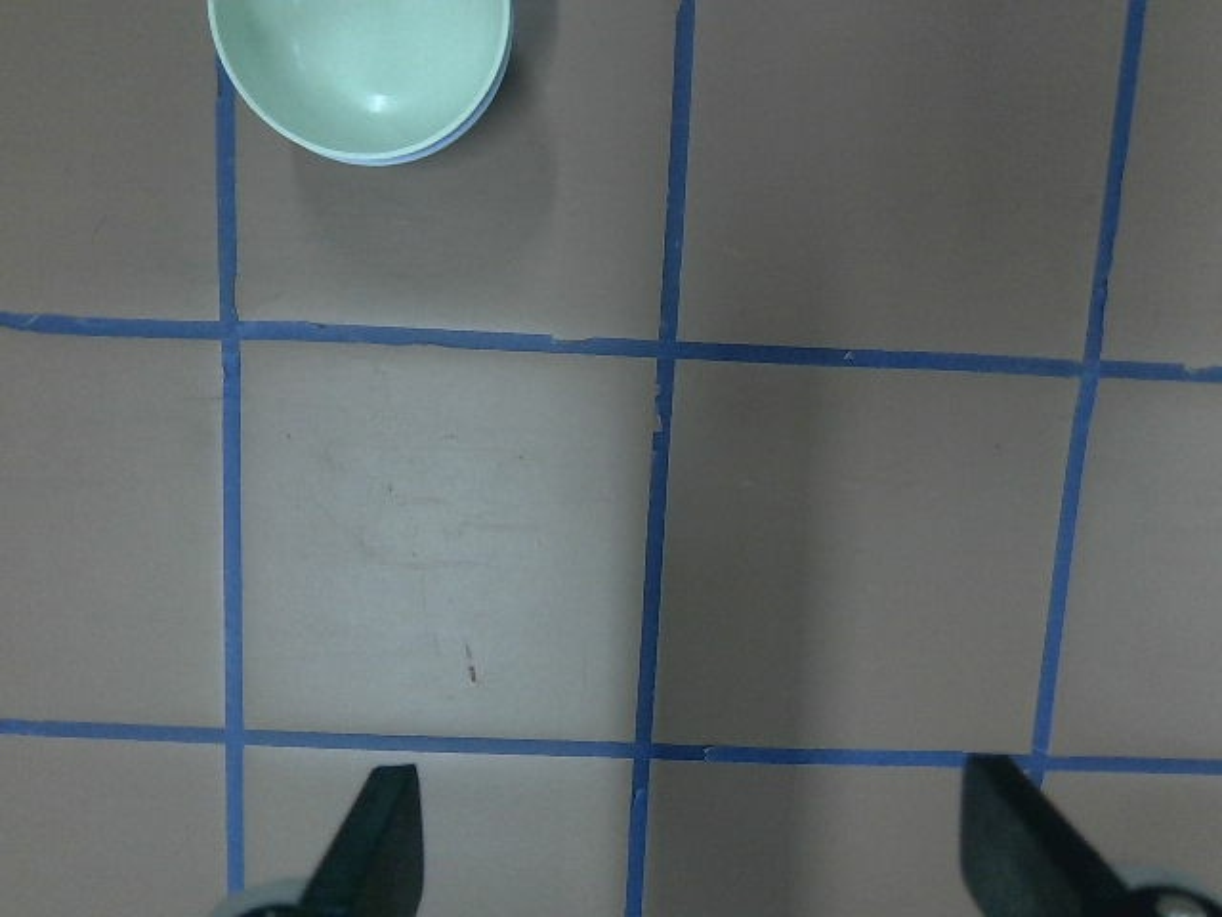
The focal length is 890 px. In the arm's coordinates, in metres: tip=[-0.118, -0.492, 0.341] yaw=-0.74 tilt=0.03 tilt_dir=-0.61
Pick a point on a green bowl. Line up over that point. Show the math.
Green bowl: at (367, 81)
Spot straight below the gripper: (622, 496)
Gap right in the picture ≈ -0.131 m
Gap up in the picture ≈ 0.226 m
Picture right, in the arm's axes = (cos(yaw), sin(yaw)) = (cos(-0.74), sin(-0.74)) = (0.738, -0.674)
Picture up, in the arm's axes = (-sin(yaw), cos(yaw)) = (0.674, 0.738)
Move = gap right · picture right + gap up · picture up = -0.131 · (0.738, -0.674) + 0.226 · (0.674, 0.738) = (0.056, 0.255) m
Goal = tip + move = (-0.118, -0.492) + (0.056, 0.255) = (-0.062, -0.237) m
Distance to move = √(0.056² + 0.255²) = 0.261 m
Lined up before the move (within 0.02 m)? 0.261 ≥ 0.02, so no
